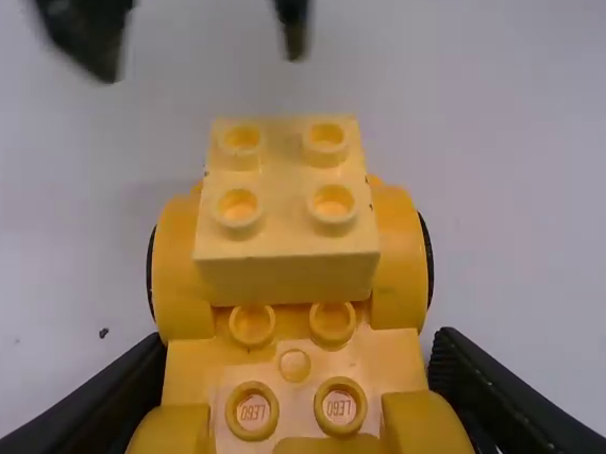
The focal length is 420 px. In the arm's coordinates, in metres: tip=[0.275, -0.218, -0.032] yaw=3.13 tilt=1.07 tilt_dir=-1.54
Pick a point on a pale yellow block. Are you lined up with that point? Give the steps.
Pale yellow block: at (287, 279)
Where the gripper would land if lowered vertically: (303, 353)
Offset right in the image ~ -0.001 m
Offset up in the image ~ 0.006 m
Image right, in the arm's axes = (cos(yaw), sin(yaw)) = (cos(3.13), sin(3.13)) = (-1.000, 0.012)
Image up, in the arm's axes = (-sin(yaw), cos(yaw)) = (-0.012, -1.000)
Move = offset right * image right + offset up * image up = -0.001 * (-1.000, 0.012) + 0.006 * (-0.012, -1.000) = (0.001, -0.006) m
Target = tip + move = (0.275, -0.218) + (0.001, -0.006) = (0.276, -0.224) m
Length of the move = sqrt(0.001**2 + (-0.006)**2) = 0.006 m
Lined up (within 0.02 m)? 0.006 < 0.02, so yes
